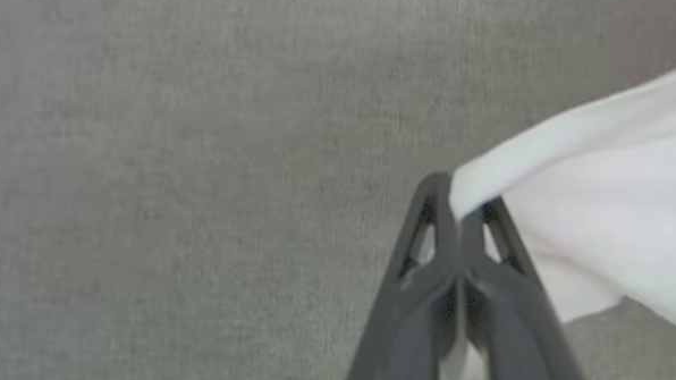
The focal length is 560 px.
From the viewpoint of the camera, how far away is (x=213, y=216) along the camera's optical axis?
22.1 cm

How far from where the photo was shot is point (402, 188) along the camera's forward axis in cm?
20.7

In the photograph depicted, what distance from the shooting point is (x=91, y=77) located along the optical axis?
0.796 ft

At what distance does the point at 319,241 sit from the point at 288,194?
2.1 centimetres

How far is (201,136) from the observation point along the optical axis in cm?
22.7

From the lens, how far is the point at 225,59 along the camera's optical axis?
9.06 inches

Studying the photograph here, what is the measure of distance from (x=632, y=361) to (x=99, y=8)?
10.13 inches

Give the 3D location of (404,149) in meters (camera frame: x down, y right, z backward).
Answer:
(-0.015, 0.024, -0.209)

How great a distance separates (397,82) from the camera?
21.3cm

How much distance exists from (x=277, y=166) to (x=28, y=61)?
0.116 m

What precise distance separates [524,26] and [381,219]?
3.68 inches

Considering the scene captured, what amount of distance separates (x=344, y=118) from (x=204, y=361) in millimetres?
96

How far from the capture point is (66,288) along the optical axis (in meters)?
0.230

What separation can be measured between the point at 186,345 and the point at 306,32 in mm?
121

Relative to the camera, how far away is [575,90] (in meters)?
0.199

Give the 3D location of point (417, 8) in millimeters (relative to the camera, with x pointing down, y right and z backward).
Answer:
(-73, 31, -216)

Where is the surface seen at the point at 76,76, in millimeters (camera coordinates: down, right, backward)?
(-46, -103, -244)

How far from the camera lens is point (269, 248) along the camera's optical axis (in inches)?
8.45
